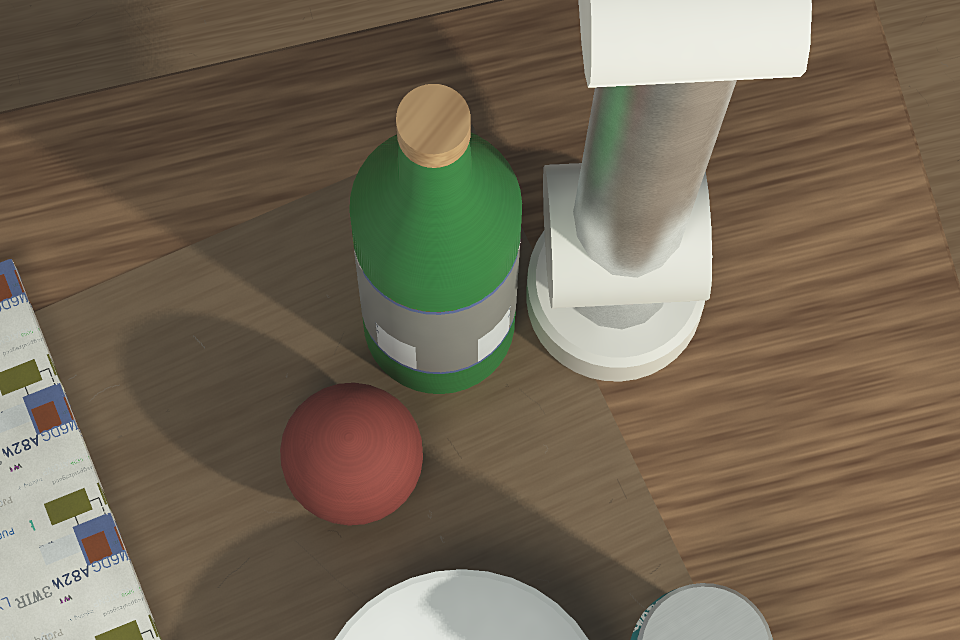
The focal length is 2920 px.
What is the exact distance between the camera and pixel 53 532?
1406mm

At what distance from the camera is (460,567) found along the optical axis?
1427 millimetres

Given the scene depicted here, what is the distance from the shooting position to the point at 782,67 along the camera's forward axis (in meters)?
0.982

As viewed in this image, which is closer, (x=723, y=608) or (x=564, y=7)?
(x=723, y=608)

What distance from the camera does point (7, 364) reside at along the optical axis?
1428 millimetres

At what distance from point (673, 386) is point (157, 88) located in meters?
0.305

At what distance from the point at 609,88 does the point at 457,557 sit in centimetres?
40.8

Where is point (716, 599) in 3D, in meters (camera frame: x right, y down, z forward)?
(0.106, 0.126, 1.313)

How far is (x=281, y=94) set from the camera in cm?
149.3

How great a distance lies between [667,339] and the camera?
1423 mm

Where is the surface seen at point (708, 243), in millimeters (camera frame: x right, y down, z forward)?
(104, -35, 1327)

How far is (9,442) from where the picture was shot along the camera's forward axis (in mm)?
1417

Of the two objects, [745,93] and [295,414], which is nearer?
[295,414]

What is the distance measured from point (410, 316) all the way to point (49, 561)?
0.744ft

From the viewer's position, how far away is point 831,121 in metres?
1.491

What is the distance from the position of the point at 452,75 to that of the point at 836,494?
29.0 cm

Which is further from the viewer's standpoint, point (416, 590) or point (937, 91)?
point (937, 91)
